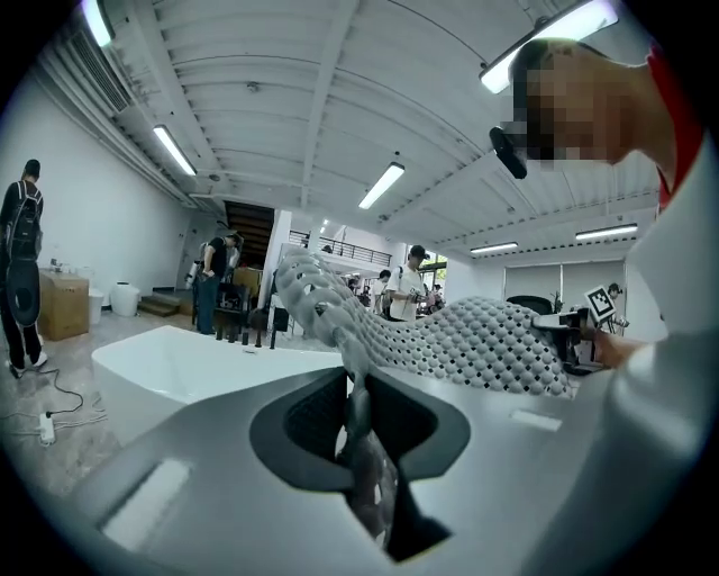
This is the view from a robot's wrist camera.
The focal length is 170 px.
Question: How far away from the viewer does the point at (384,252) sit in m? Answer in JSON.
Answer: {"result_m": 4.06}

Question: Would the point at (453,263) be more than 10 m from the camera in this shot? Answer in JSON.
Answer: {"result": false}

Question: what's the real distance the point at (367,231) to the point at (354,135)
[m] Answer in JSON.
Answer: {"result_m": 2.14}

